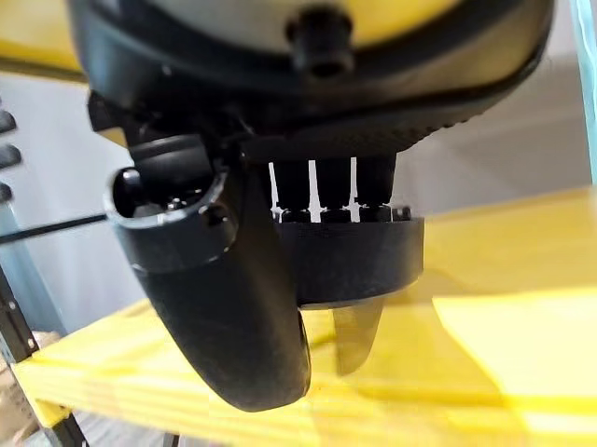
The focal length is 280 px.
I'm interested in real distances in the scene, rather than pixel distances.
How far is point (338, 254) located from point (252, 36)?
64 millimetres

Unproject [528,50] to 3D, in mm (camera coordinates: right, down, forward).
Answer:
(45, -36, 55)

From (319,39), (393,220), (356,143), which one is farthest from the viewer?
(393,220)

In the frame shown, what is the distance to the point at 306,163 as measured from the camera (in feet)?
0.37

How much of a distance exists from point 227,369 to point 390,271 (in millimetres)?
58

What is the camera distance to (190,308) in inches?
2.49

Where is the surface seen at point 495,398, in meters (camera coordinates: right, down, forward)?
(0.091, 0.077, 0.130)

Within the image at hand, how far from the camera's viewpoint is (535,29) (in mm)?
52

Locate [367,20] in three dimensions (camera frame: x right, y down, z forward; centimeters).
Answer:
(1.1, -3.4, 4.5)

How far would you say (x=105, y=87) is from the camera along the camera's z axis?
5.5 centimetres

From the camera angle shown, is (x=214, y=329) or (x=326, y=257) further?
(x=326, y=257)

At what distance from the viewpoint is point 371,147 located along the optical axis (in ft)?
0.25

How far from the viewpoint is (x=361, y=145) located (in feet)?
0.24

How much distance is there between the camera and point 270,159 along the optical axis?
75 mm

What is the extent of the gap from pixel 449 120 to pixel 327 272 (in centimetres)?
5.2

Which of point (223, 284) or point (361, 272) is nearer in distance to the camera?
point (223, 284)

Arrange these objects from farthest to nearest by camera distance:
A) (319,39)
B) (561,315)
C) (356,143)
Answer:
(561,315), (356,143), (319,39)

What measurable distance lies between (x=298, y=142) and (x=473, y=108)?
0.04m

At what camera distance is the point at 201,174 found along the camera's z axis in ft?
0.20

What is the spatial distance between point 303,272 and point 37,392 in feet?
1.45

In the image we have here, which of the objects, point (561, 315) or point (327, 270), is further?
point (561, 315)

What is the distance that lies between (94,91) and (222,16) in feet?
0.11

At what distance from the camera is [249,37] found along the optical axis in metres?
0.05
